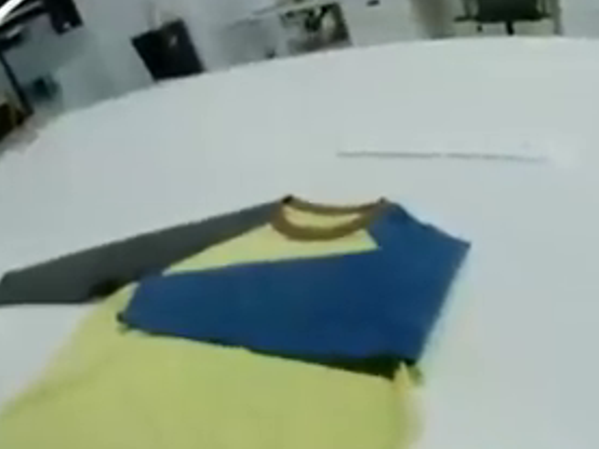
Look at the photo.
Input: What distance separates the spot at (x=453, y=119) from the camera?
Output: Approximately 63.8 centimetres.
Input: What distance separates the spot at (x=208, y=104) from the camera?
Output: Approximately 108.0 centimetres.
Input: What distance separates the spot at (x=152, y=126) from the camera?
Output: Approximately 107.8 centimetres.
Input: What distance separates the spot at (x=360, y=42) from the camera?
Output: Approximately 243.3 centimetres.
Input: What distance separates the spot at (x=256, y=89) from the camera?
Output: Approximately 106.2 centimetres.
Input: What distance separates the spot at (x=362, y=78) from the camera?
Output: Approximately 90.8 centimetres.
